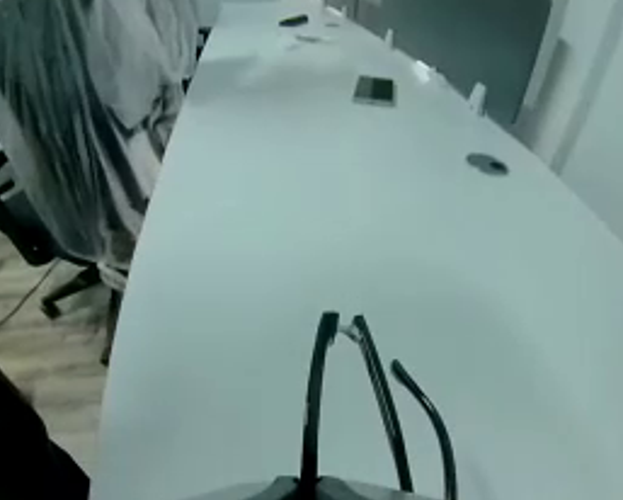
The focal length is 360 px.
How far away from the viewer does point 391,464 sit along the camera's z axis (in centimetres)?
21.1

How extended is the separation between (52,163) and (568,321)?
0.871m

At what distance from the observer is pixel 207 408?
0.772 ft

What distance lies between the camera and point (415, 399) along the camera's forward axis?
24.7 cm

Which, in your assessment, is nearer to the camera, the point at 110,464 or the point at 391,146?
the point at 110,464

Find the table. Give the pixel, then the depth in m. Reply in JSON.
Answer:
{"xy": [323, 190], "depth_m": 0.452}

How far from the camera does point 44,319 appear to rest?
4.057 ft

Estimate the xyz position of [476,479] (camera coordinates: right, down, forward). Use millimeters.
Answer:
(111, 149, 201)

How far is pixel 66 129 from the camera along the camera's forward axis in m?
0.627

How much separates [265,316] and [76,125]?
0.615 m

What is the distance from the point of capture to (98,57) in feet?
1.955

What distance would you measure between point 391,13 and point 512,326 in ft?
3.735

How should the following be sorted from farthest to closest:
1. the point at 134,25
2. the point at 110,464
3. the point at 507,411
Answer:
the point at 134,25, the point at 507,411, the point at 110,464

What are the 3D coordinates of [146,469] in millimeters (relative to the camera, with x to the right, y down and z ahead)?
(-108, 140, 198)

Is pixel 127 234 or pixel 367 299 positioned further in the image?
pixel 127 234

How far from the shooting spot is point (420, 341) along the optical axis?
287 millimetres

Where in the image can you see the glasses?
(318,382)

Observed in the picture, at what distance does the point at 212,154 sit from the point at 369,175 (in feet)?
0.741

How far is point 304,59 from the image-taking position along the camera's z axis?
0.954 metres
